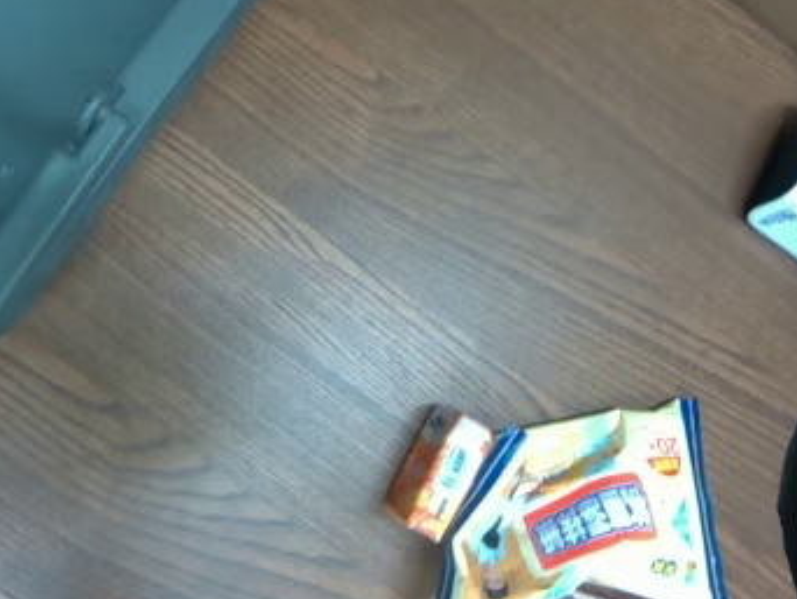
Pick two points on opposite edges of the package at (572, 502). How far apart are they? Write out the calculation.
Real span ≈ 16.7 cm
Opposite edges: (464, 502), (709, 502)
Apparent span = 709 − 464 = 245 px
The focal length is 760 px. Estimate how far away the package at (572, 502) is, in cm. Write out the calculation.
Depth = focal length × real span / apparent span = 760 × 16.7 / 245 = 51.8 cm
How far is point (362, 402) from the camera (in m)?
0.509
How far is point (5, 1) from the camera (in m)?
0.479
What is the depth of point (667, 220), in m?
0.591
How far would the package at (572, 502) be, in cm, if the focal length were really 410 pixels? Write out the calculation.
Depth = focal length × real span / apparent span = 410 × 16.7 / 245 = 27.9 cm
